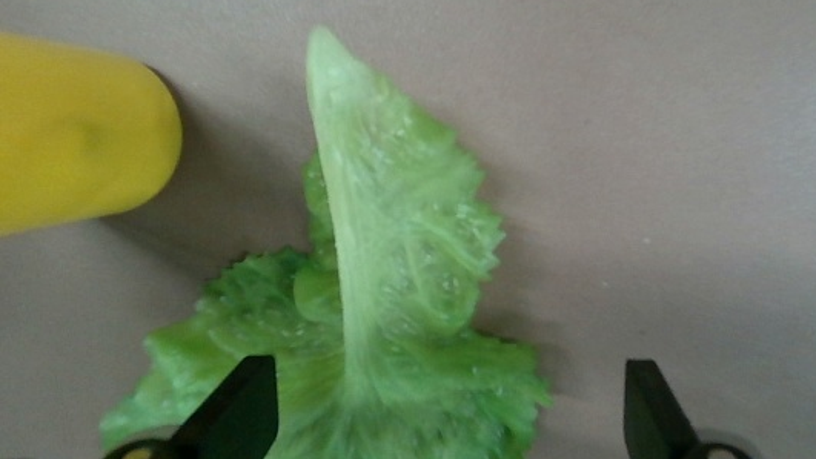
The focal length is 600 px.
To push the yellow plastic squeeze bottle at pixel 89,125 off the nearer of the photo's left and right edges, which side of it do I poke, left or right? Right.
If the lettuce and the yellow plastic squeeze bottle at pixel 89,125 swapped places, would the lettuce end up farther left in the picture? Yes.
